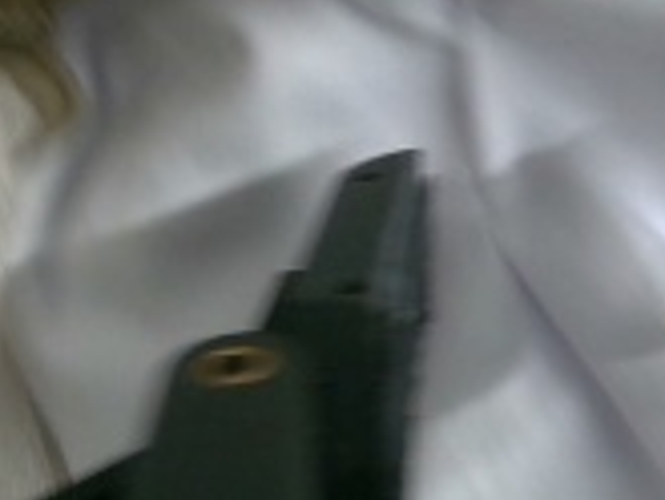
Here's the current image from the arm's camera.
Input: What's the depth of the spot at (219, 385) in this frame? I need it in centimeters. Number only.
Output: 7.0
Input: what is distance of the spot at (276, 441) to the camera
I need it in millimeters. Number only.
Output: 65
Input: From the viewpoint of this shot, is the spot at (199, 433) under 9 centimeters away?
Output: yes
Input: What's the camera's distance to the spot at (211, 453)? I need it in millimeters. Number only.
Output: 64
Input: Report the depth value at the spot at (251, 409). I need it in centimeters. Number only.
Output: 6.8
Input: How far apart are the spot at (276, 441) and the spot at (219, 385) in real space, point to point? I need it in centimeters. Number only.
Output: 0.8
